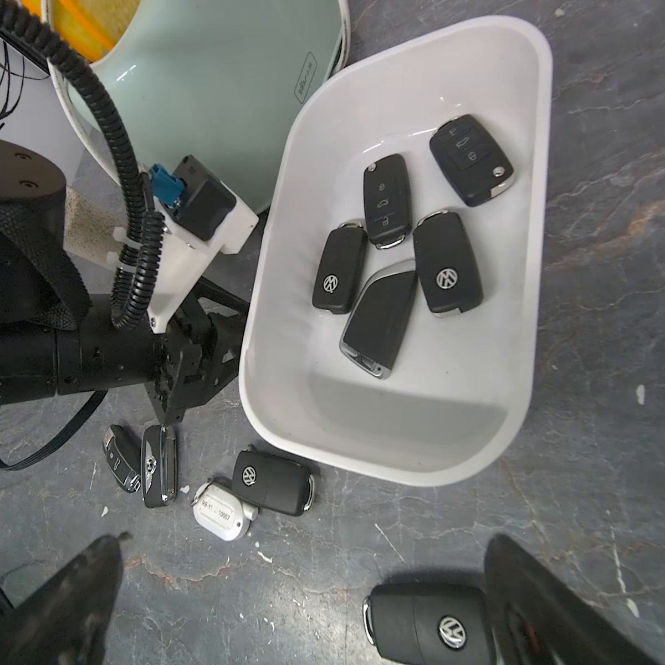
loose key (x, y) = (x=421, y=627)
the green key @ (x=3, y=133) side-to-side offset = Green key not visible.
